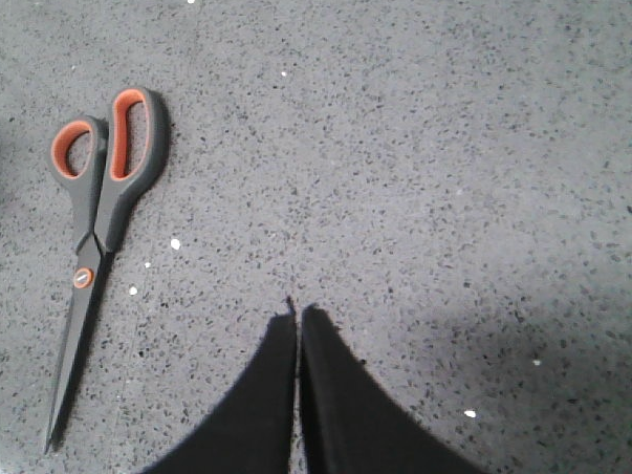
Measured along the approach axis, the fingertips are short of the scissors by 17 centimeters.
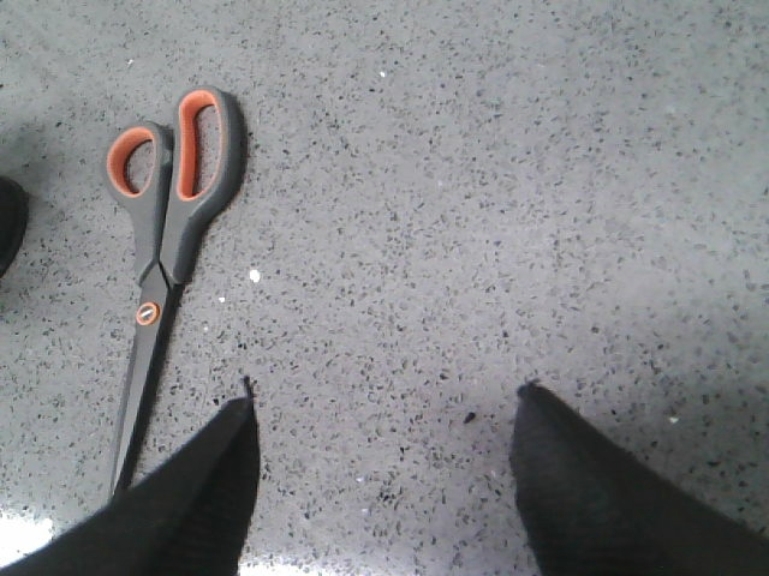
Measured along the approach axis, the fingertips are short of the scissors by 18 centimeters.
